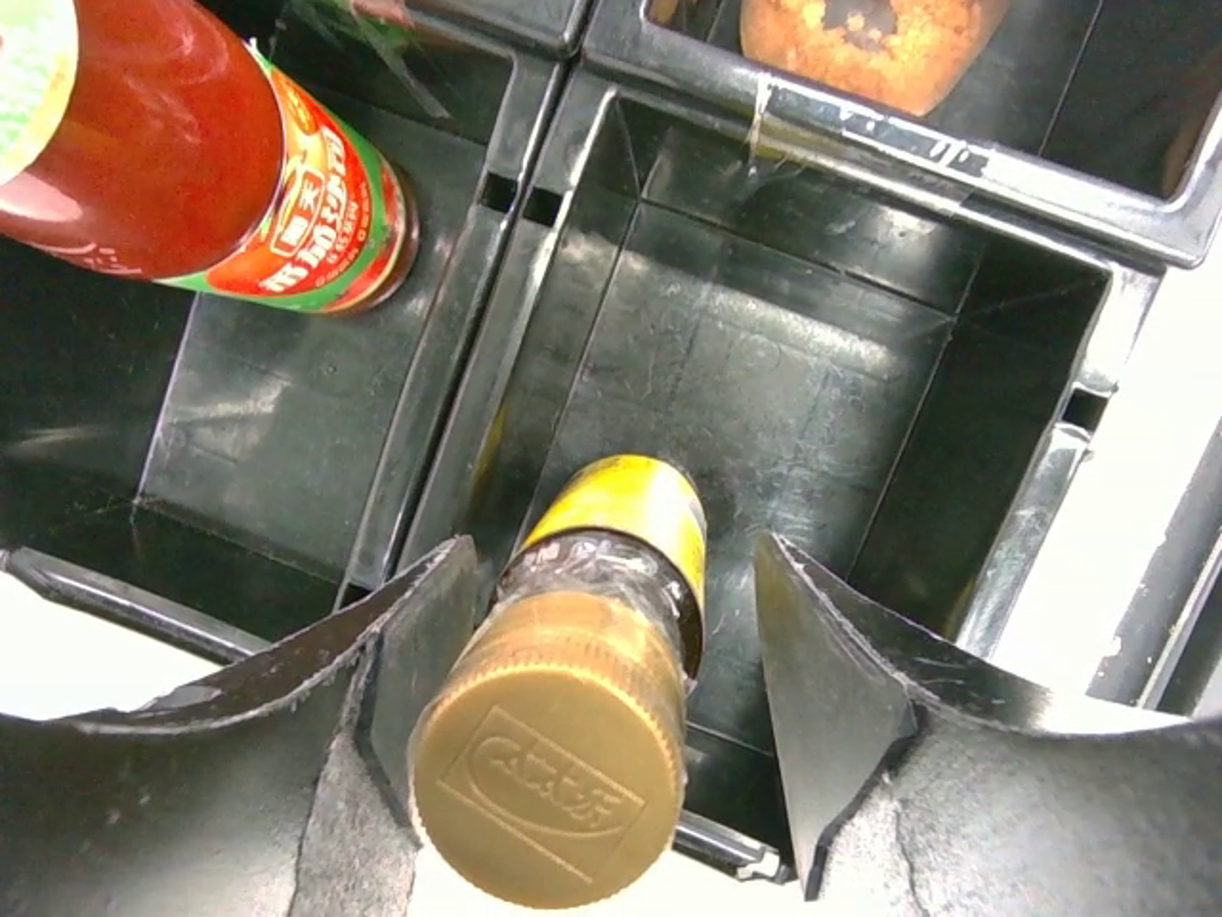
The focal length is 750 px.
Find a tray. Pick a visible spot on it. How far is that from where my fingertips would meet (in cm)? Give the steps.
Where the fingertips would meet: pixel (613, 554), depth ≈ 14.9 cm
Tray: pixel (875, 377), depth ≈ 21.9 cm
Ahead = object depth - fingertip depth = 21.9 - 14.9 = 7.0 cm
Right of the fingertips ≈ 7.6 cm
Down from the fingertips ≈ -4.3 cm
Total distance = √(ahead² + right² + down²) = √(7.0² + 7.6² + (-4.3)²) = 11.2 cm
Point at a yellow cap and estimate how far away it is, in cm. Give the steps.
Pixel: (548, 744)
Edges: (413, 749), (680, 749)
Apparent size = 680 - 413 = 267 px
Actual size ≈ 2.8 cm
Depth = focal length × actual size / apparent size = 750 × 2.8 / 267 = 7.9 cm
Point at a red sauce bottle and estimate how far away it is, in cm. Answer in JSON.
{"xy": [167, 161], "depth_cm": 12.2}
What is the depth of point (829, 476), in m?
0.222
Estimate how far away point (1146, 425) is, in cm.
21.6
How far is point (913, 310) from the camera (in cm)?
21.6
